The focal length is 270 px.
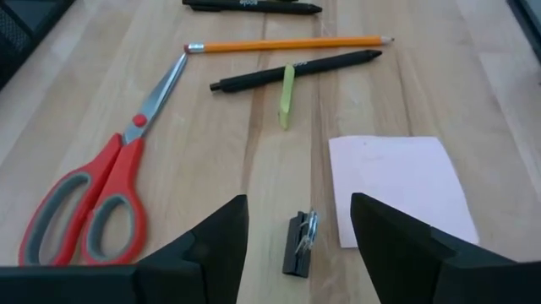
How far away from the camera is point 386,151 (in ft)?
0.61

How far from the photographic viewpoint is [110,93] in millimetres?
237

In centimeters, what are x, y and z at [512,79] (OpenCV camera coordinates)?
(19.1, -6.0, 21.5)

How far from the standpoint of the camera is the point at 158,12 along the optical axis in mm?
289

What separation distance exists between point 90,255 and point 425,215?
0.664 ft

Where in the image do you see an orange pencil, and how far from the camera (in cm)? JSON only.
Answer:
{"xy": [287, 42], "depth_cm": 24.4}

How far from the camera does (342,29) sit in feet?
0.84

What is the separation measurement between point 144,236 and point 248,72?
153 mm

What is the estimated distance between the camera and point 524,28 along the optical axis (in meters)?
0.24

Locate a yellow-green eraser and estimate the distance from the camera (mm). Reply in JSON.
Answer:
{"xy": [287, 95], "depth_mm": 198}

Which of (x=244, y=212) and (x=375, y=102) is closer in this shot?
(x=244, y=212)

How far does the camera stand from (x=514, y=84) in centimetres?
21.3

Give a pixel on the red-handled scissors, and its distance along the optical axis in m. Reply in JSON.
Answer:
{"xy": [97, 198], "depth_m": 0.185}

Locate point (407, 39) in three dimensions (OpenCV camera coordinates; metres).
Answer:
(0.121, -0.104, 0.245)

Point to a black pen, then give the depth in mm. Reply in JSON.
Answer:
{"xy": [299, 69], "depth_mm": 226}

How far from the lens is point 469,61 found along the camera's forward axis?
228mm

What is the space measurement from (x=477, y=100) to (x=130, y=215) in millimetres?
264

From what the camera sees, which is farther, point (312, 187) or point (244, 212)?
point (312, 187)

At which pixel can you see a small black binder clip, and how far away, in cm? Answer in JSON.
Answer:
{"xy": [300, 246], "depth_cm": 16.1}

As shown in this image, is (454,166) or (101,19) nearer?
(454,166)

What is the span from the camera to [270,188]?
7.27 inches

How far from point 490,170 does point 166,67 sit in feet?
0.88
